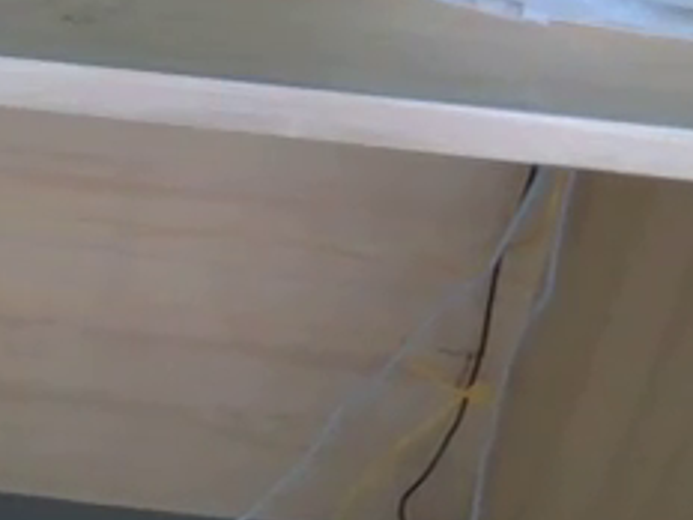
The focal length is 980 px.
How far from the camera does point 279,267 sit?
937 millimetres

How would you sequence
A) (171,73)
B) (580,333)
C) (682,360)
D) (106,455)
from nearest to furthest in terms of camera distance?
(171,73) → (682,360) → (580,333) → (106,455)

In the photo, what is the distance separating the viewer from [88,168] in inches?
34.27

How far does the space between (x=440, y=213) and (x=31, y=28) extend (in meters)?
0.601

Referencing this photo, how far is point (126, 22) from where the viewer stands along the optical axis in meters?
0.319

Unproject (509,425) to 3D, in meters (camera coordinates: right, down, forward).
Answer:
(0.151, 0.157, 0.961)

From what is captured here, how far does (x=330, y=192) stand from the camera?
873 millimetres

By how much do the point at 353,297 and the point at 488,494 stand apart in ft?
0.820

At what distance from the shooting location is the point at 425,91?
306mm

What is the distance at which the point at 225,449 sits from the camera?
1.125 meters

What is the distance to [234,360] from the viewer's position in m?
1.024

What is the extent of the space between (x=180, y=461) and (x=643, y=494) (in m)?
0.627

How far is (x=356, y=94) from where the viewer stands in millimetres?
301

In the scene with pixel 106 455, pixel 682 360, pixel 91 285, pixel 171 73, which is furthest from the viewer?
pixel 106 455

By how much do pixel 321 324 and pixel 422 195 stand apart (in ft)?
0.620

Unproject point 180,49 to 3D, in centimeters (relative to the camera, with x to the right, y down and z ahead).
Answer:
(-5.4, -6.8, 30.9)

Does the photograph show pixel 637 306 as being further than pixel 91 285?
No

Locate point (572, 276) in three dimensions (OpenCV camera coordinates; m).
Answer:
(0.178, 0.012, 0.812)

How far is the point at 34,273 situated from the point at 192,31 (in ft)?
2.297

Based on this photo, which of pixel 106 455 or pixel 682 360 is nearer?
pixel 682 360

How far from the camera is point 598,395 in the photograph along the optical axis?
2.428 feet

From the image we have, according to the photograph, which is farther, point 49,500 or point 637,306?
point 49,500

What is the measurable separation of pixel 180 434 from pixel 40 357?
0.184 m
